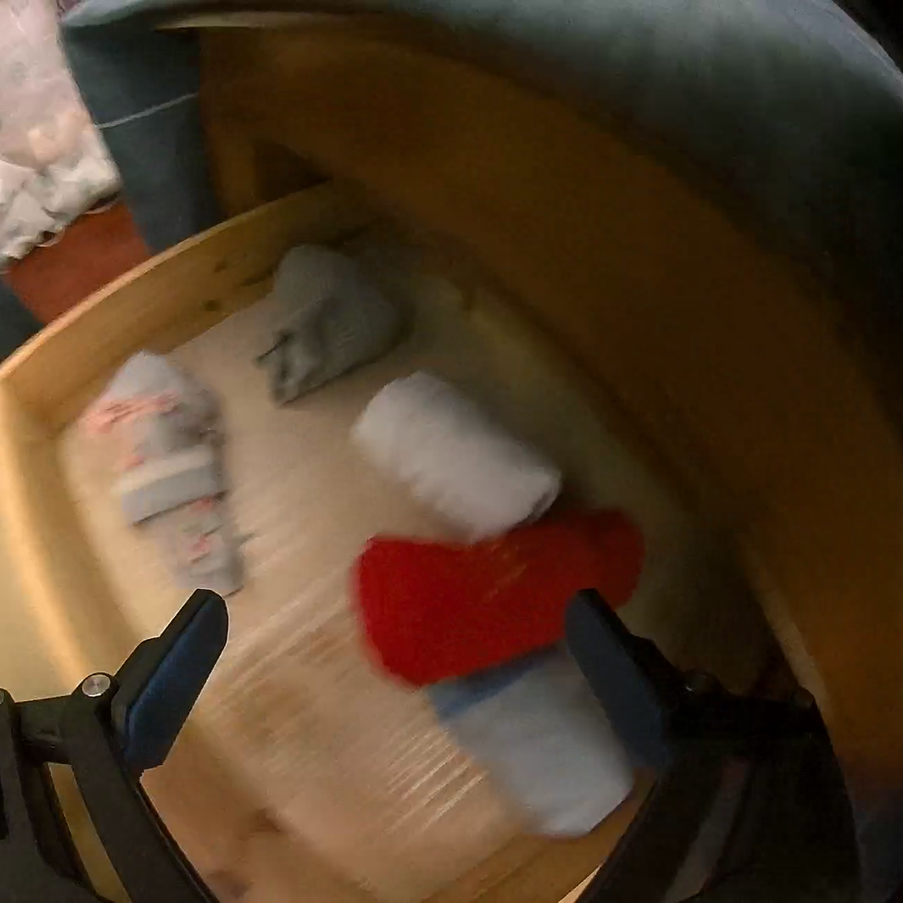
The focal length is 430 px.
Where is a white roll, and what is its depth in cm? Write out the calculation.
Pixel: (456, 458)
Edge pixels: (374, 396), (535, 520)
Span in the image = √((535 − 374)² + (520 − 396)²) = 203 px
True span ≈ 8.9 cm
Depth = focal length × true span ÷ span in the image = 430 × 8.9 ÷ 203 = 18.9 cm
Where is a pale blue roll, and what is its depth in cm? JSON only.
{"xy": [546, 744], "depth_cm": 14.6}
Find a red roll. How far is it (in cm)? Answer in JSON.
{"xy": [490, 598], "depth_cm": 16.3}
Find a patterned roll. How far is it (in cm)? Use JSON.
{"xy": [171, 458], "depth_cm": 17.8}
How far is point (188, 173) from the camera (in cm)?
18.7
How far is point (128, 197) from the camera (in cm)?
18.9
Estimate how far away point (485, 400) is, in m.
0.247
